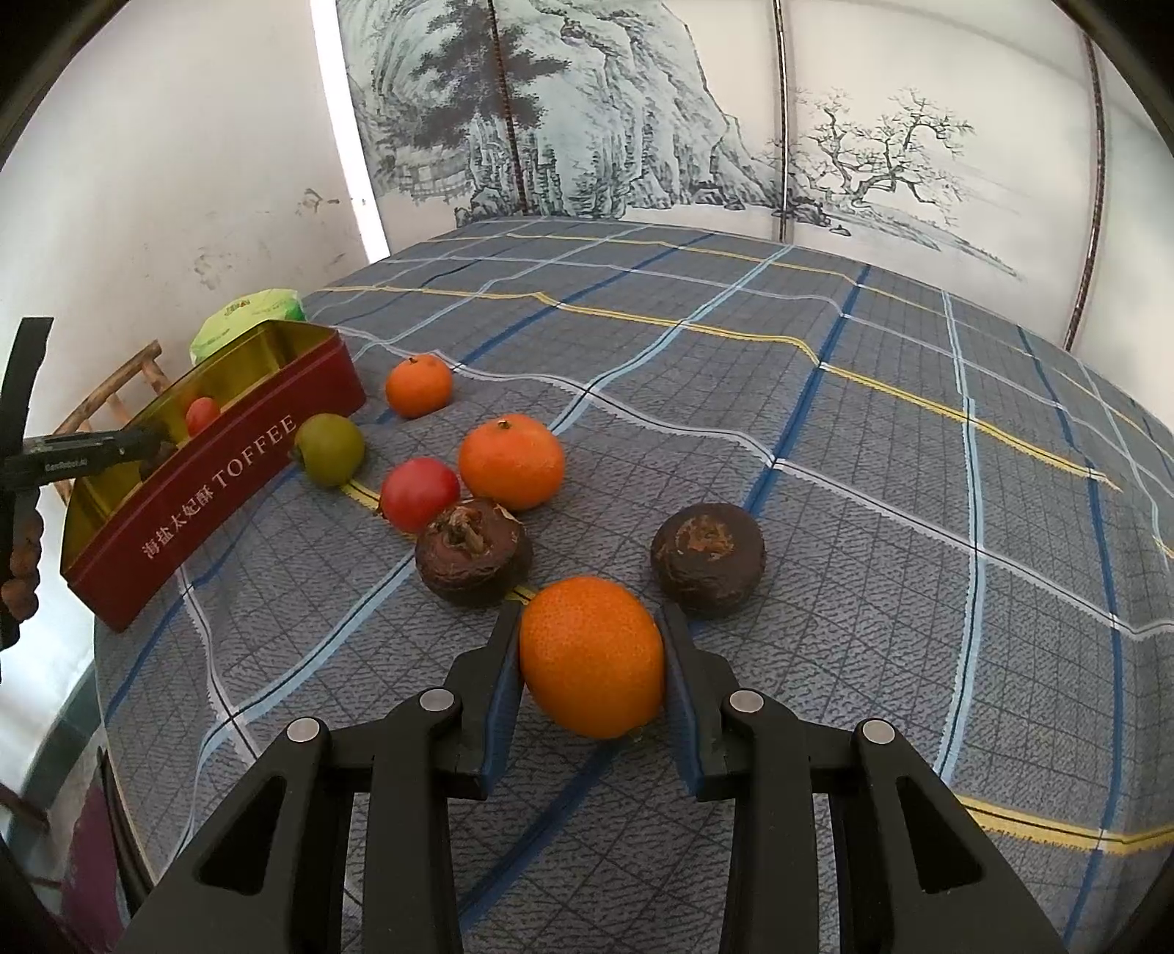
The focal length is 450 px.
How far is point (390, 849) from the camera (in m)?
0.043
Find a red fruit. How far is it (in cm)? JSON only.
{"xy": [417, 488], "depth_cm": 15.9}
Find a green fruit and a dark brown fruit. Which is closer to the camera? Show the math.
Green fruit: at (328, 445), depth: about 18.7 cm
Dark brown fruit: at (706, 551), depth: about 13.2 cm
Compare the depths: 13.2 < 18.7
Closer: dark brown fruit
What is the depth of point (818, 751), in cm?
6.5
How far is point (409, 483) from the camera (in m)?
0.160
